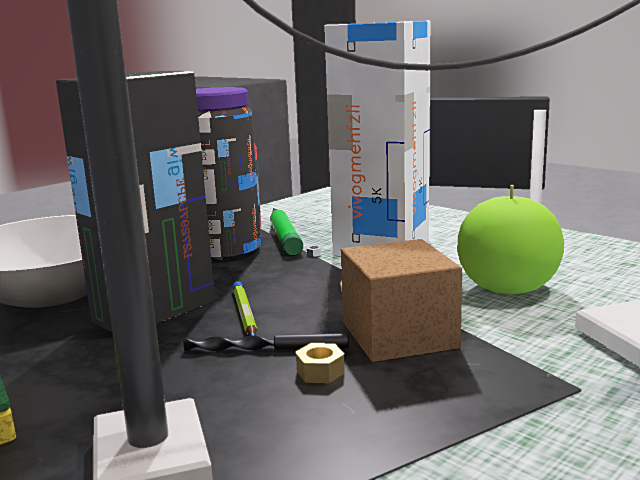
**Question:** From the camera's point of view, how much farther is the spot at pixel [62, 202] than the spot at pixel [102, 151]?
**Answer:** The spot at pixel [62, 202] is 423.8 centimetres farther back.

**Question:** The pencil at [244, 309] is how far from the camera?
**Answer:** It's roughly 50.6 centimetres from the lens.

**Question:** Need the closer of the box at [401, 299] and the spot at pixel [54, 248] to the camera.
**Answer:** The box at [401, 299] is closer.

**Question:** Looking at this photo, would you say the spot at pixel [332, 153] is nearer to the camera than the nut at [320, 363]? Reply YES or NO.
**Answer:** NO

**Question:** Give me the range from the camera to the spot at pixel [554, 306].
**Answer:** The depth is 51.4 centimetres.

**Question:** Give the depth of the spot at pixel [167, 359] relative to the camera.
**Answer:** About 45.2 centimetres.

